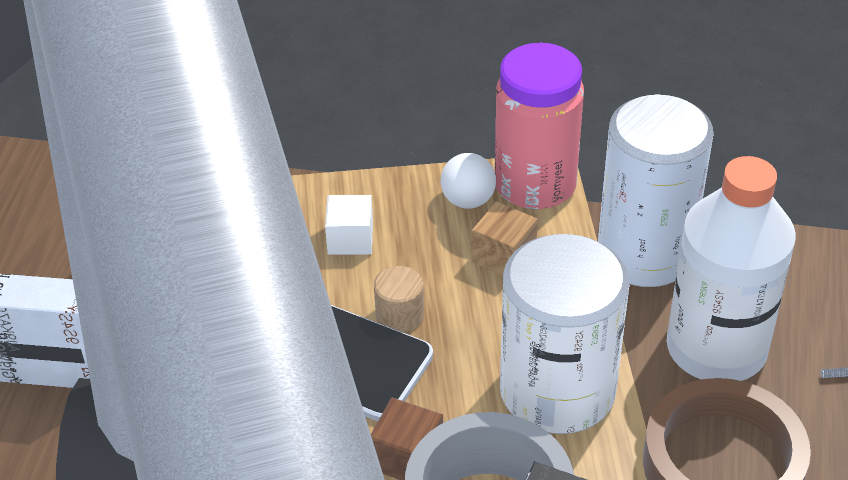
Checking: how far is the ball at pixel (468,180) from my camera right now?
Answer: around 101.0 centimetres
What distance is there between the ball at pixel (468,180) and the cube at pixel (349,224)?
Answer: around 9.1 centimetres
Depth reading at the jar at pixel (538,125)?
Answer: around 97.2 centimetres
